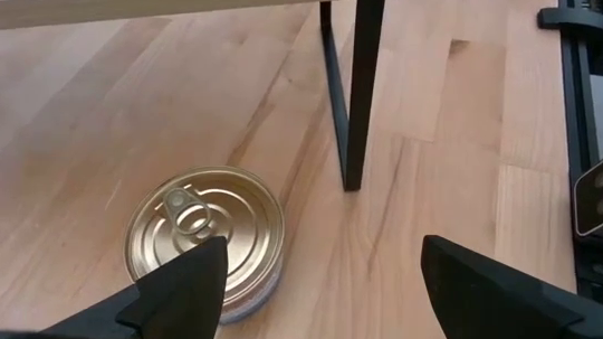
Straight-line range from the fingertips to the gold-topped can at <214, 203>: 0.114 m.
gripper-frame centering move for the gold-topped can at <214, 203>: 0.052 m to the left and 0.022 m down.
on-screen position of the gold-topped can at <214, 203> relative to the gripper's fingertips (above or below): Above.
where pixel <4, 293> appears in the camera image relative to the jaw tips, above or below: Below.
